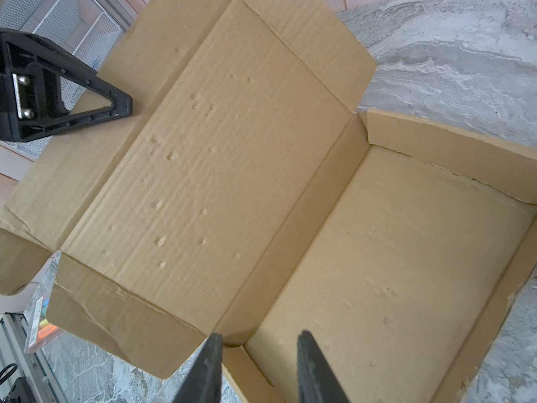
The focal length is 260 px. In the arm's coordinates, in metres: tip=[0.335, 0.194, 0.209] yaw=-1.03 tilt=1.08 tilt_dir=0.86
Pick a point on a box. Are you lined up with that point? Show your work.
Box: at (251, 213)
Going straight down, the gripper lands at: (363, 353)
Offset right in the image ≈ -0.068 m
Offset up in the image ≈ 0.114 m
Image right, in the arm's axes = (cos(yaw), sin(yaw)) = (cos(-1.03), sin(-1.03)) = (0.515, -0.857)
Image up, in the arm's axes = (-sin(yaw), cos(yaw)) = (0.857, 0.515)
Move = offset right × image right + offset up × image up = -0.068 × (0.515, -0.857) + 0.114 × (0.857, 0.515) = (0.063, 0.117) m
Target = tip + move = (0.335, 0.194) + (0.063, 0.117) = (0.398, 0.311) m
Distance to move = √(0.063² + 0.117²) = 0.133 m
Lined up (within 0.02 m)? 0.133 ≥ 0.02, so no
